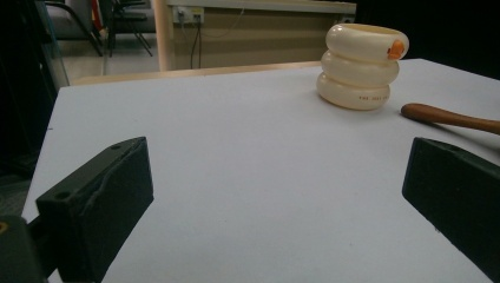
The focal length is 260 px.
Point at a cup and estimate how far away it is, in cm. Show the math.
Location: (359, 65)
Opposite edges: (321, 59), (396, 74)
Apparent span = sqrt((396 - 321)^2 + (74 - 59)^2) = 76 px
Physical span ≈ 9.8 cm
Distance from the camera = focal length * physical span / apparent span = 260 * 9.8 / 76 = 33.5 cm
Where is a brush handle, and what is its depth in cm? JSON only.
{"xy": [452, 118], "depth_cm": 30.9}
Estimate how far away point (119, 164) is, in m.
0.072
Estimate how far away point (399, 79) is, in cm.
49.5
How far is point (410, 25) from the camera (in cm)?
117.2
